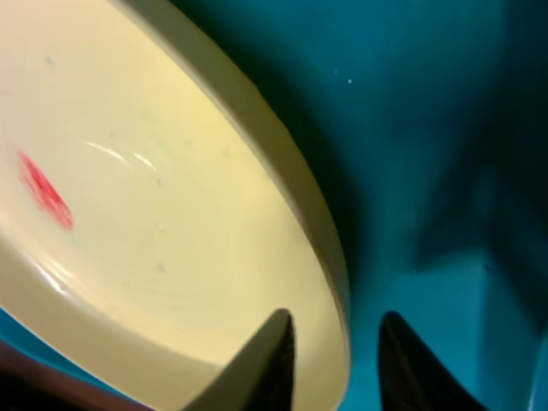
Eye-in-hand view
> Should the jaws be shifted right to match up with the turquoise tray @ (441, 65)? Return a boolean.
True
